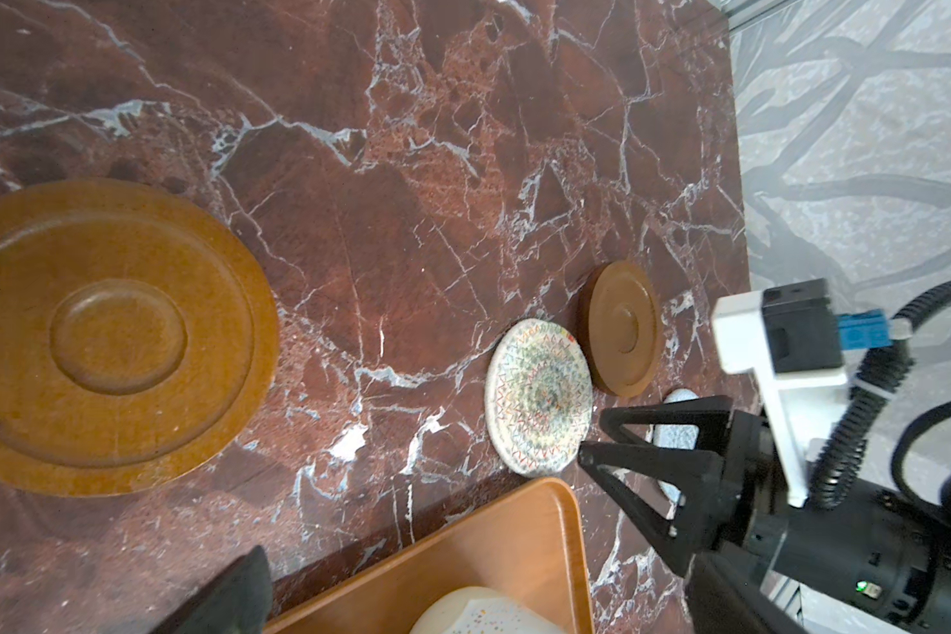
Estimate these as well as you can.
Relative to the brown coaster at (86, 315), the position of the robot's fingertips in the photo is lower.
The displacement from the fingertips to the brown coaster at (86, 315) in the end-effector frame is 5.6in left, 0.8in up and 3.4in forward.
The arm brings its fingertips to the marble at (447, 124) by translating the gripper 0.6in left, 2.9in up and 9.3in forward.
